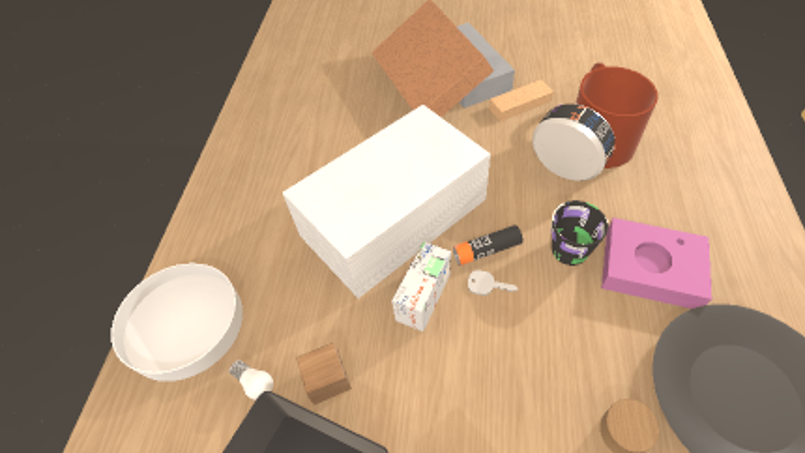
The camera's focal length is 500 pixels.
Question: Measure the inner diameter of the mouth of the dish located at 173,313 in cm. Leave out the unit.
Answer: 10.6

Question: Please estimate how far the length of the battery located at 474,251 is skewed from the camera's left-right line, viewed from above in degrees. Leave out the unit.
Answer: 19

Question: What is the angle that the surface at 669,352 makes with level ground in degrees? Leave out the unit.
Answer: 15

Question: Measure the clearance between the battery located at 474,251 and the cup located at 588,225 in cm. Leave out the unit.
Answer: 2.8

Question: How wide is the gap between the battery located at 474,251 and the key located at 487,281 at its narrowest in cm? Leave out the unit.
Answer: 1.0

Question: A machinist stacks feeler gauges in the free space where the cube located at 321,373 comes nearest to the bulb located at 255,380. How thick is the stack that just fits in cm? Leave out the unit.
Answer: 2.6

